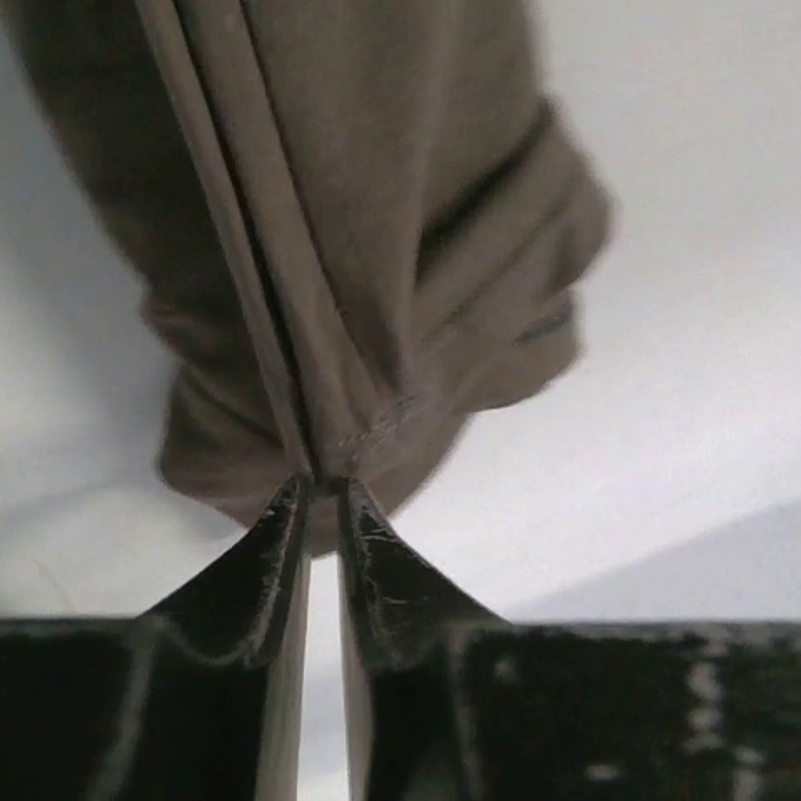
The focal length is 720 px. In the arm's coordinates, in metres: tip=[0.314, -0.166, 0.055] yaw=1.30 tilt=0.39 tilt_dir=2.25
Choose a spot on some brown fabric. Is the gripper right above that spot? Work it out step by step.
Brown fabric: pixel (347, 196)
Going straight down, the gripper lands at: (285, 390)
Error right in the picture ~ 0.008 m
Error up in the picture ~ 0.057 m
Picture right, in the arm's axes = (cos(yaw), sin(yaw)) = (cos(1.30), sin(1.30)) = (0.267, 0.964)
Picture up, in the arm's axes = (-sin(yaw), cos(yaw)) = (-0.964, 0.267)
Move = error right * picture right + error up * picture up = 0.008 * (0.267, 0.964) + 0.057 * (-0.964, 0.267) = (-0.053, 0.023) m
Goal = tip + move = (0.314, -0.166) + (-0.053, 0.023) = (0.261, -0.143) m
Length of the move = sqrt((-0.053)**2 + 0.023**2) = 0.058 m
Lined up (within 0.02 m)? 0.058 >= 0.02, so no
